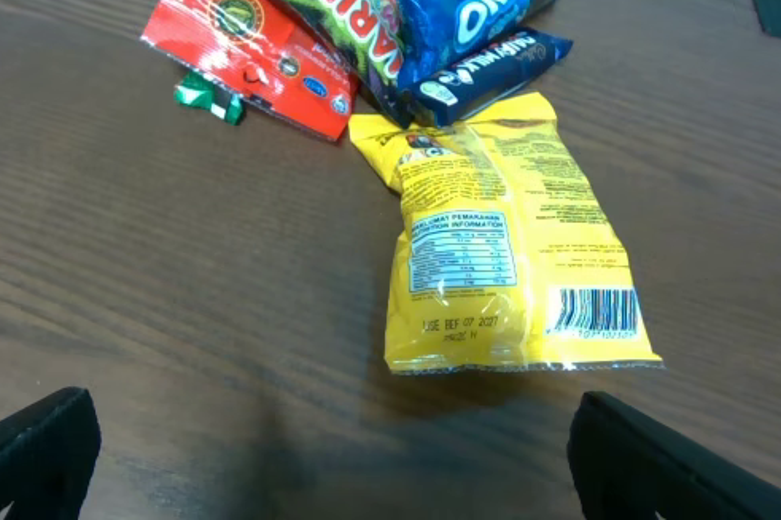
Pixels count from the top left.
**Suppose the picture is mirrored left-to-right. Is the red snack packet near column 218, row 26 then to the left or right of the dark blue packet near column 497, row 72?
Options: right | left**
right

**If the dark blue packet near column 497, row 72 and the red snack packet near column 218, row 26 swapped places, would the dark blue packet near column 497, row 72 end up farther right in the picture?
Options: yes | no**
no

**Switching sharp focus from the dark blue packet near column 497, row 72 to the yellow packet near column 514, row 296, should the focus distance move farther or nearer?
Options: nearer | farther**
nearer

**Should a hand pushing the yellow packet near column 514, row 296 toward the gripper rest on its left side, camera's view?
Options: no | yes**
no

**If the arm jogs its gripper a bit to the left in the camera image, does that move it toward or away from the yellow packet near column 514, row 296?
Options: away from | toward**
away from

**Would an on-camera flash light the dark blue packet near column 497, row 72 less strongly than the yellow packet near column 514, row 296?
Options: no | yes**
yes

